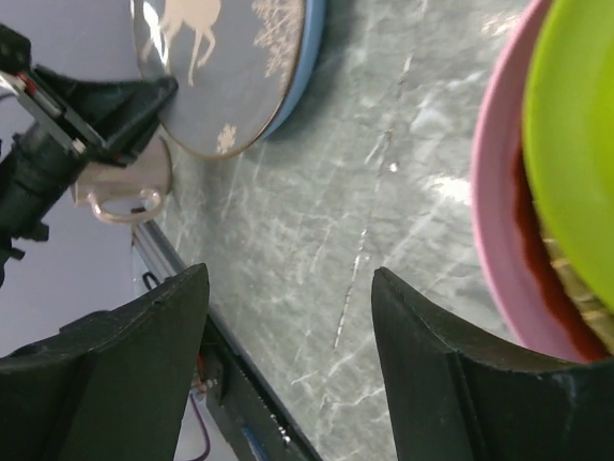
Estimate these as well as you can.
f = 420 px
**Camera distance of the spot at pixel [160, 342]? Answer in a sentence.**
I'd say 0.101 m.

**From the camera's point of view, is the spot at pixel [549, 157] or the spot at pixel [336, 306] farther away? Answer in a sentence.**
The spot at pixel [336, 306] is more distant.

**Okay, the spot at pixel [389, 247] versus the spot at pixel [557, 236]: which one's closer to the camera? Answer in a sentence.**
I'd say the spot at pixel [557, 236].

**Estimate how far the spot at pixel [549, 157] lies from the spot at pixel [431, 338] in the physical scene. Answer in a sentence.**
That's roughly 0.092 m.

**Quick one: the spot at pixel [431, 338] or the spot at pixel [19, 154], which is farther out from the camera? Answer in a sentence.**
The spot at pixel [19, 154] is further.

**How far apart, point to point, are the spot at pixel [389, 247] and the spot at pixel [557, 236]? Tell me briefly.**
Around 0.116 m, point to point.

